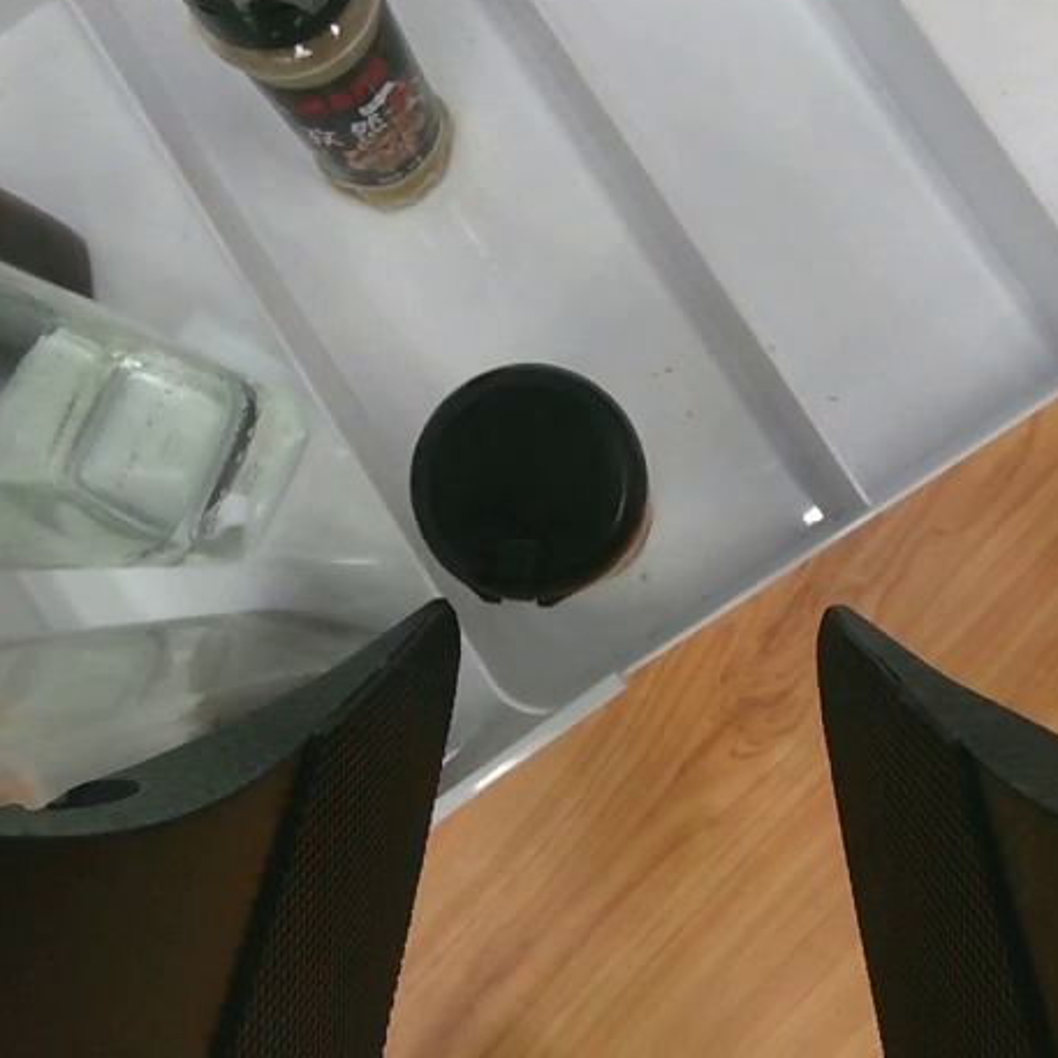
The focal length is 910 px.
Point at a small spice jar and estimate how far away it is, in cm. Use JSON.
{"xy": [526, 466], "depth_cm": 15.3}
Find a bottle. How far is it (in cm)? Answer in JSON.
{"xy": [299, 17], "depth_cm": 17.5}
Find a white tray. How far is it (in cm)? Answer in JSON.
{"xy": [836, 202], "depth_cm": 26.0}
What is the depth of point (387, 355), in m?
0.262
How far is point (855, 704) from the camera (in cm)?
12.4
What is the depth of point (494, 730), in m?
0.255
